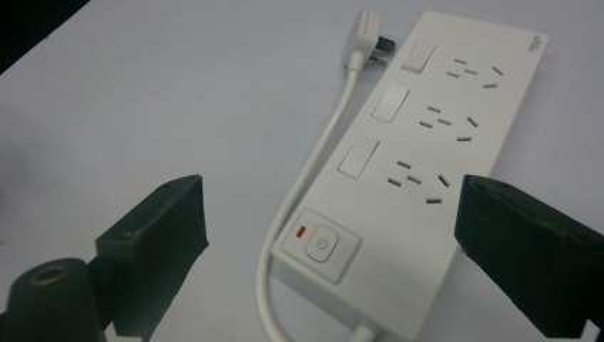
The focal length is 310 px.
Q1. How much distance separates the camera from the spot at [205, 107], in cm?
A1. 26.8 cm.

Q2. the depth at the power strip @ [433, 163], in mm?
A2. The depth is 176 mm.

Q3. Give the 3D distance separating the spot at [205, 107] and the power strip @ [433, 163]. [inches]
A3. My estimate is 7.5 in.

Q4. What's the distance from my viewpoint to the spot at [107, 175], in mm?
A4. About 254 mm from the camera.

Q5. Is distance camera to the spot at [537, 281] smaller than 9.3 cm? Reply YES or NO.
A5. YES

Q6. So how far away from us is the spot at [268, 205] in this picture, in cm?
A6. Maybe 21.3 cm.

